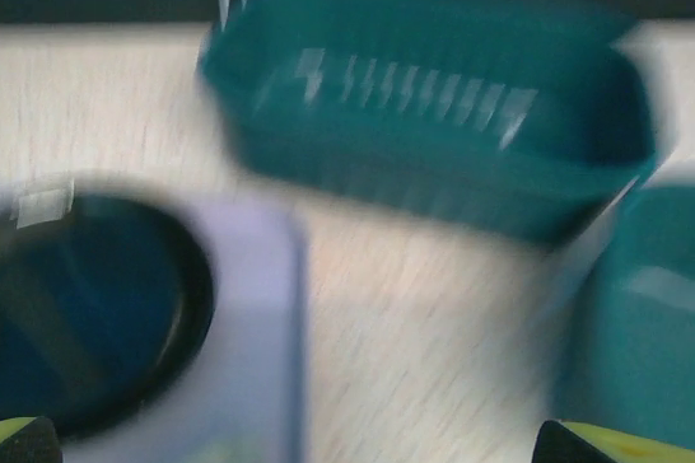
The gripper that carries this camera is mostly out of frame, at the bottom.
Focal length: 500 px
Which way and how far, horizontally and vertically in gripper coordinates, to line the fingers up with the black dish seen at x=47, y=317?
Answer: 118 mm left, 55 mm down
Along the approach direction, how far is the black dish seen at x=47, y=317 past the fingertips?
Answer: about 127 mm
